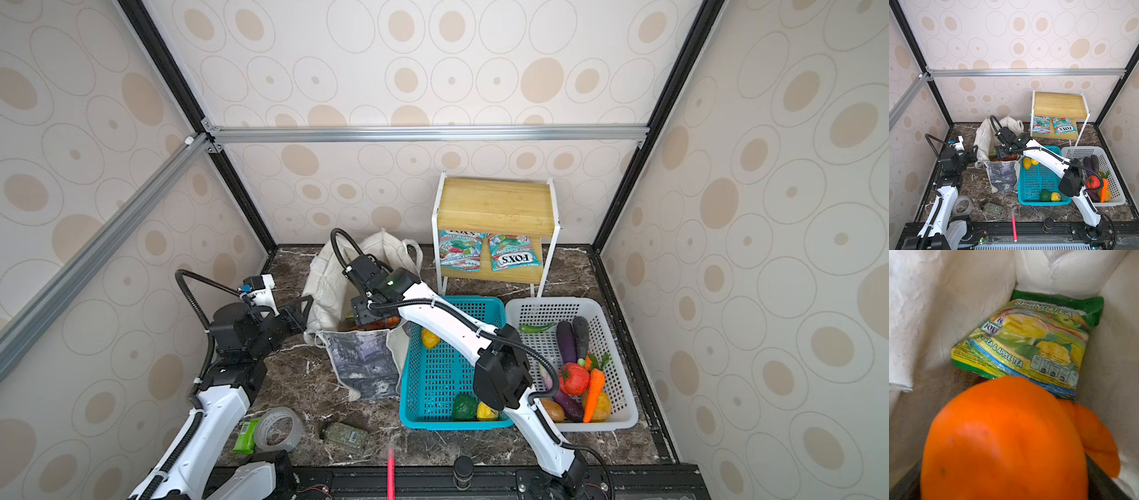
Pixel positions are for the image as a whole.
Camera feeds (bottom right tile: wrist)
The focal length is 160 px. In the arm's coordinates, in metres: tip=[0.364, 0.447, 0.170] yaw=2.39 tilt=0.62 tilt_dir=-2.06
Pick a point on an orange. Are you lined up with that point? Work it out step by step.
Orange: at (1004, 443)
Going straight down, the gripper lands at: (1003, 453)
Gap right in the picture ≈ 0.007 m
Gap up in the picture ≈ 0.017 m
Picture right, in the arm's axes = (cos(yaw), sin(yaw)) = (cos(2.39), sin(2.39)) = (-0.731, 0.683)
Picture up, in the arm's axes = (-sin(yaw), cos(yaw)) = (-0.683, -0.731)
Move = gap right * picture right + gap up * picture up = 0.007 * (-0.731, 0.683) + 0.017 * (-0.683, -0.731) = (-0.017, -0.008) m
Goal = tip + move = (0.364, 0.447) + (-0.017, -0.008) = (0.347, 0.439) m
Length of the move = sqrt((-0.017)^2 + (-0.008)^2) = 0.019 m
Lined up (within 0.02 m)? 0.019 < 0.02, so yes
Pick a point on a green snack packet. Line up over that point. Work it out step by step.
Green snack packet: at (1030, 342)
Going straight down, the gripper lands at: (1003, 453)
Gap right in the picture ≈ 0.016 m
Gap up in the picture ≈ 0.074 m
Picture right, in the arm's axes = (cos(yaw), sin(yaw)) = (cos(2.39), sin(2.39)) = (-0.731, 0.683)
Picture up, in the arm's axes = (-sin(yaw), cos(yaw)) = (-0.683, -0.731)
Move = gap right * picture right + gap up * picture up = 0.016 * (-0.731, 0.683) + 0.074 * (-0.683, -0.731) = (-0.062, -0.043) m
Goal = tip + move = (0.364, 0.447) + (-0.062, -0.043) = (0.302, 0.404) m
Length of the move = sqrt((-0.062)^2 + (-0.043)^2) = 0.075 m
Lined up before moving (within 0.02 m)? 0.075 >= 0.02, so no
